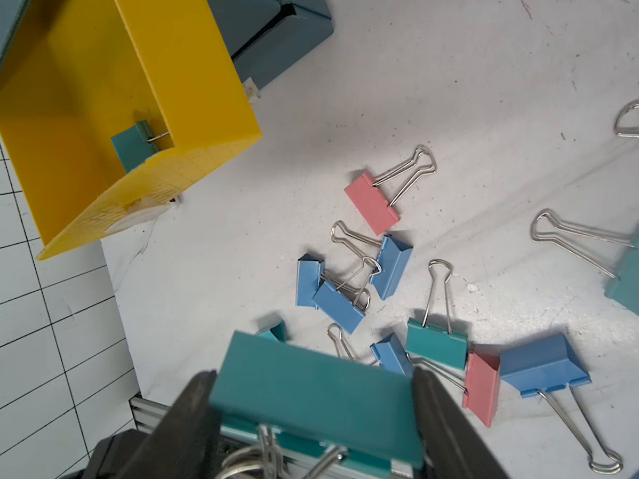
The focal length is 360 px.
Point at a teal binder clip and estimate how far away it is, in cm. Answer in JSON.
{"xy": [439, 345], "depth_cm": 30.8}
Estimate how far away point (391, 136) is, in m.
0.314
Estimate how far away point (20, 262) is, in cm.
60.3
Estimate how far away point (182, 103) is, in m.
0.163
